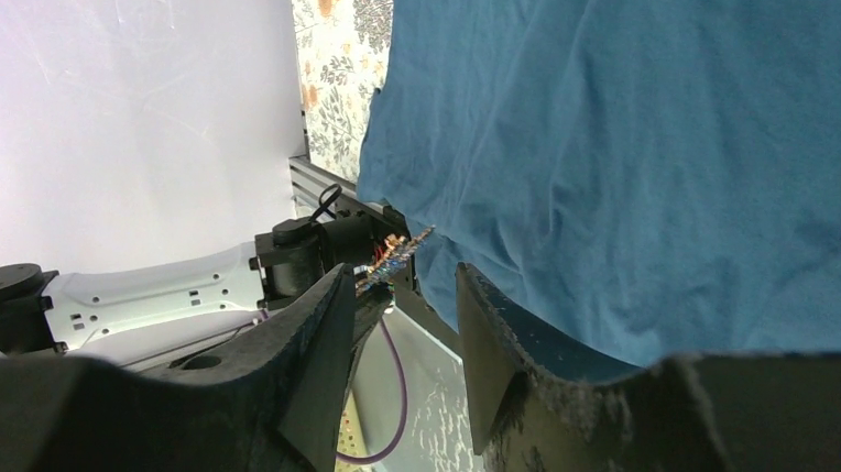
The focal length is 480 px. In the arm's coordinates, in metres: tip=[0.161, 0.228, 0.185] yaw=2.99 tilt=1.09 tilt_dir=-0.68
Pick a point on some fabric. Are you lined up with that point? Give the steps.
Fabric: at (618, 131)
Going straight down, the gripper lands at: (712, 174)
Gap right in the picture ≈ -0.055 m
Gap up in the picture ≈ 0.011 m
Picture right, in the arm's axes = (cos(yaw), sin(yaw)) = (cos(2.99), sin(2.99)) = (-0.989, 0.151)
Picture up, in the arm's axes = (-sin(yaw), cos(yaw)) = (-0.151, -0.989)
Move = gap right × picture right + gap up × picture up = -0.055 × (-0.989, 0.151) + 0.011 × (-0.151, -0.989) = (0.053, -0.019) m
Target = tip + move = (0.161, 0.228) + (0.053, -0.019) = (0.214, 0.209) m
Length of the move = √(0.053² + (-0.019)²) = 0.056 m
Lined up (within 0.02 m)? 0.056 ≥ 0.02, so no
